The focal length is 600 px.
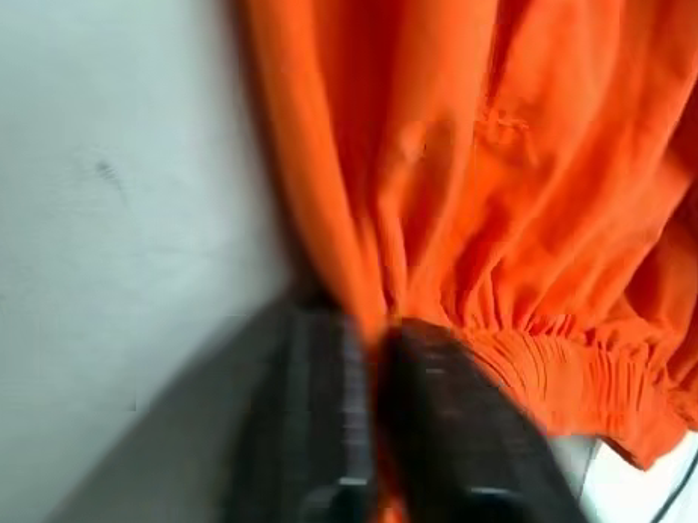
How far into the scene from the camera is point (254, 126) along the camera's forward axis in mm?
83

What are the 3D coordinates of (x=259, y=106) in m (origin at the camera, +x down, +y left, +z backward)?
(-0.021, 0.012, -0.082)

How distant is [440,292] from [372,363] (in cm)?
2.9

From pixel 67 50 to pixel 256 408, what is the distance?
0.046 m

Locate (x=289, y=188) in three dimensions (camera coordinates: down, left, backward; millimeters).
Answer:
(-11, 9, -86)

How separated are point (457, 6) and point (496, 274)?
0.055 metres

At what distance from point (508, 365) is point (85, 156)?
0.092m

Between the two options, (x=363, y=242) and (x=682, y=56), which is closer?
(x=363, y=242)

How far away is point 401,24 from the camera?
0.084m

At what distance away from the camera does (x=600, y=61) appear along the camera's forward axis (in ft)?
0.379

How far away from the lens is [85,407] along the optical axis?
76 mm

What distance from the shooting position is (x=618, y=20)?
0.115 m

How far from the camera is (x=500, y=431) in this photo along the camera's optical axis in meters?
0.071

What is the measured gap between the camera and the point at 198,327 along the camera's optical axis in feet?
0.276

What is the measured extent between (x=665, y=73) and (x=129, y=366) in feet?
0.395

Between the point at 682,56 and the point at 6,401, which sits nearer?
the point at 6,401

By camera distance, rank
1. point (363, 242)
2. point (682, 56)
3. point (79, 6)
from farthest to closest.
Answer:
point (682, 56)
point (363, 242)
point (79, 6)

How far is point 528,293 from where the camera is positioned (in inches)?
4.87

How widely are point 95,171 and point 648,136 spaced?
112 millimetres

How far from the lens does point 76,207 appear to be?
7.0cm

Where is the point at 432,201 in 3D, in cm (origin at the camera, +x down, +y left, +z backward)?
(-0.9, -1.3, -9.6)

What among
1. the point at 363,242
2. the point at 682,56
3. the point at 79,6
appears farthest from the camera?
the point at 682,56

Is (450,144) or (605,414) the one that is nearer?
(450,144)
